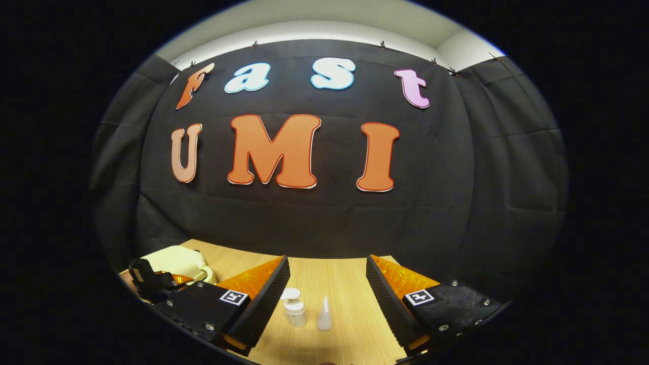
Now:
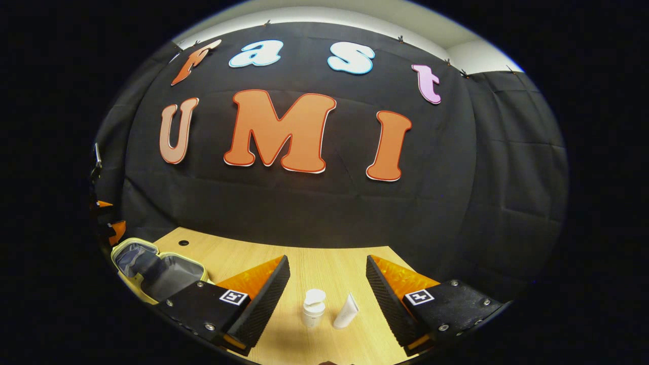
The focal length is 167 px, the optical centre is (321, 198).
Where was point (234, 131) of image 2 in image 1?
[234, 153]
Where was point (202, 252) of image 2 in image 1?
[210, 260]
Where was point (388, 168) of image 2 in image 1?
[378, 179]
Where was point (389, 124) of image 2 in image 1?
[375, 135]
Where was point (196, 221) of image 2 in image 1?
[207, 234]
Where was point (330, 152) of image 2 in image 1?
[320, 167]
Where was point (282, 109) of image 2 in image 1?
[273, 131]
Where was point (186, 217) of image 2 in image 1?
[198, 230]
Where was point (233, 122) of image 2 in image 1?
[233, 145]
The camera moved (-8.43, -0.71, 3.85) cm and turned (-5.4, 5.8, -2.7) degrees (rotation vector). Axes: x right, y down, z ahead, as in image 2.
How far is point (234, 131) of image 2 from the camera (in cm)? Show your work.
Same point in image 1: (234, 153)
Lens distortion: too large to triangulate
Depth by eye ≈ 45.8 cm
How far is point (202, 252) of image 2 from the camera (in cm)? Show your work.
Same point in image 1: (210, 260)
Lens distortion: too large to triangulate
Depth by eye ≈ 48.9 cm
